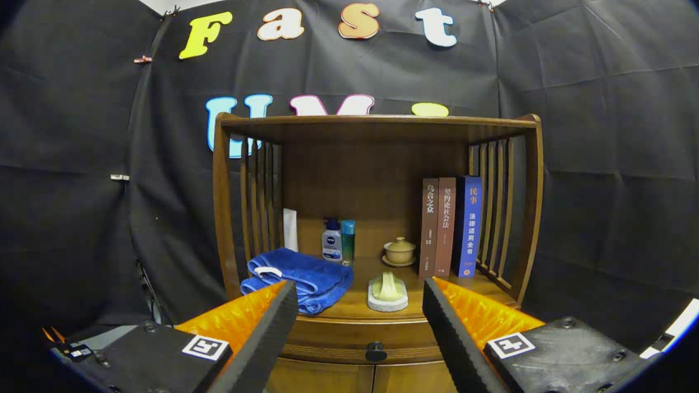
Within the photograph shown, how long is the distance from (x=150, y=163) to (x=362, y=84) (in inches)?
44.27

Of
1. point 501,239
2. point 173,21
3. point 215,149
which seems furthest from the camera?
point 173,21

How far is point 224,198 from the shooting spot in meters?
0.420

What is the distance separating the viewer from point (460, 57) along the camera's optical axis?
1.047 meters

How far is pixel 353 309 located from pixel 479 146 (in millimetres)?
533

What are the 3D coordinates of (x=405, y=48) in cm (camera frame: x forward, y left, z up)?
(105.5, -25.8, 78.7)

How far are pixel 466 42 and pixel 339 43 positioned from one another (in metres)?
0.642

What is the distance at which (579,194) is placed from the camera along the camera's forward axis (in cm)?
69.1

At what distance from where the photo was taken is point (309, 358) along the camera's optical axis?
43.8cm

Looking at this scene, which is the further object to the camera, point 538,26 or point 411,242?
point 538,26

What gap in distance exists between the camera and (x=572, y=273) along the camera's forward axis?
693mm

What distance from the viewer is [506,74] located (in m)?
1.011

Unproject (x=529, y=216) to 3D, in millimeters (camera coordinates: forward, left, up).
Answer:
(395, -311, -48)

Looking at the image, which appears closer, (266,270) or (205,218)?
(266,270)

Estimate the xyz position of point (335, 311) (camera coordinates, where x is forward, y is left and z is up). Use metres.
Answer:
(0.458, 0.029, -0.244)

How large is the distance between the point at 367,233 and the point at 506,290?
16.41 inches

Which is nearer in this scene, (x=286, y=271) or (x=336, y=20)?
(x=286, y=271)

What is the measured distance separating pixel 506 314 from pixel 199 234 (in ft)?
4.339

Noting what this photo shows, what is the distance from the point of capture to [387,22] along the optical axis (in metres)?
1.050

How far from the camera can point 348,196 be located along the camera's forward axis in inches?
29.53

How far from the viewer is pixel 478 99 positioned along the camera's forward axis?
3.496ft

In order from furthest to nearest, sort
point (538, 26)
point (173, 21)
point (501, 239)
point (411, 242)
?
point (173, 21), point (538, 26), point (411, 242), point (501, 239)

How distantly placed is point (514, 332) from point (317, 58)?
1.280m
